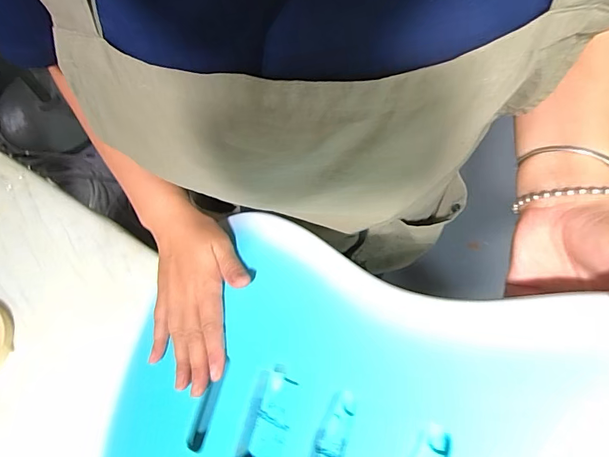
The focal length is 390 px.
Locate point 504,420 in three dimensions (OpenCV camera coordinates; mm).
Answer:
(115, 111, 236)

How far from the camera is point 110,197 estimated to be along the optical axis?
1205 millimetres

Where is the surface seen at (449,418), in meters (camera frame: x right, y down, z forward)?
(0.090, 0.118, 0.252)

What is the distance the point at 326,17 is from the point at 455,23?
0.05 metres

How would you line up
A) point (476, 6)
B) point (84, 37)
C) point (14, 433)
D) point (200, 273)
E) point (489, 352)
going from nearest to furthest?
point (476, 6), point (84, 37), point (489, 352), point (200, 273), point (14, 433)

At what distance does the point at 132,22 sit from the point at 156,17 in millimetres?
15

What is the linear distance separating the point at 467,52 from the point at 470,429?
21.1cm

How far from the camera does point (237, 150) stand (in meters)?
0.20

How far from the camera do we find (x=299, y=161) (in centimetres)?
20.3

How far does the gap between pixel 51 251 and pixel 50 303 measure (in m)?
0.06

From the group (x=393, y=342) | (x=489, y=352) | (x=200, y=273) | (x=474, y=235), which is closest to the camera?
(x=489, y=352)

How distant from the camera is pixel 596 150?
264 mm

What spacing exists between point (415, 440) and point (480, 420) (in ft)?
0.14

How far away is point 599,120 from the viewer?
0.879 feet

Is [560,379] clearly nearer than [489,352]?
Yes

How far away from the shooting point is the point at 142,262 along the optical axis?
17.91 inches

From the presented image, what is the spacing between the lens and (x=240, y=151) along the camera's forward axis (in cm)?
20.0

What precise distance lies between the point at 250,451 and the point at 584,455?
215mm

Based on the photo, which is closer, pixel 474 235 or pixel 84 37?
pixel 84 37

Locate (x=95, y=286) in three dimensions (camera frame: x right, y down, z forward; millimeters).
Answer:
(-242, 67, 438)

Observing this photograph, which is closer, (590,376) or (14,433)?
(590,376)

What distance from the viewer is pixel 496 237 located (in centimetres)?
127.3

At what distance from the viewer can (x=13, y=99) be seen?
121.5 centimetres
